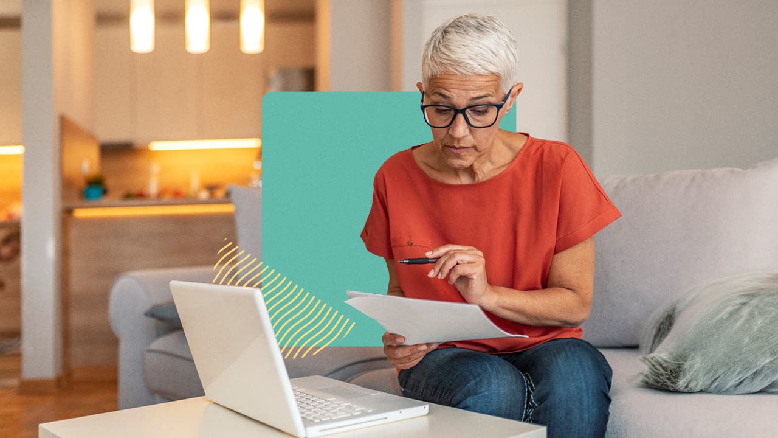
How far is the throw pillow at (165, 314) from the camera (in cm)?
212.5
